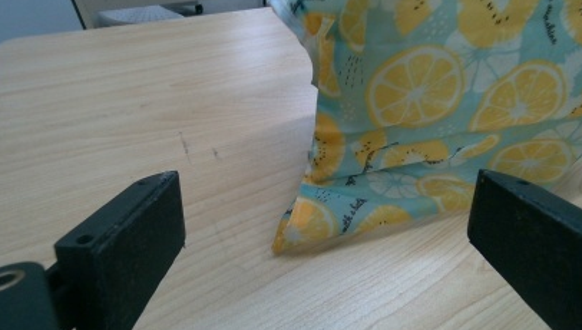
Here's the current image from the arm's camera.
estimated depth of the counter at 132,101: 303 mm
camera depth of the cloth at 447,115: 175 mm
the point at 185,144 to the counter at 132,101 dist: 90 mm
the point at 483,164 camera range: 205 mm
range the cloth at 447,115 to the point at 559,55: 58 mm
